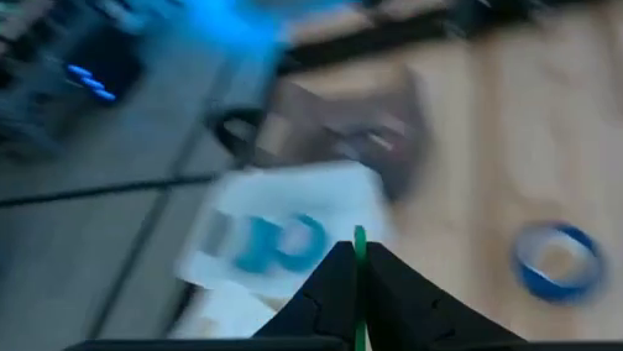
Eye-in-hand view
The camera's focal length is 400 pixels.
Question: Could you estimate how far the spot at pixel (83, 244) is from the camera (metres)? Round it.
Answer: It's 2.32 metres away.

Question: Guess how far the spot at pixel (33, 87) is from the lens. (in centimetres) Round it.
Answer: The camera is 304 centimetres from the spot at pixel (33, 87).

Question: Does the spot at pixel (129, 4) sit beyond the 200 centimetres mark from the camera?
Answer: Yes

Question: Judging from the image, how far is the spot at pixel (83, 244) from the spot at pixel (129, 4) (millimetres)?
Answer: The distance is about 2663 millimetres.

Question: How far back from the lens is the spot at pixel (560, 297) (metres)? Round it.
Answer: That's 0.30 metres.

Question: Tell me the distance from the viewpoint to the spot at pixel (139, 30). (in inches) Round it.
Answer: It's 156 inches away.

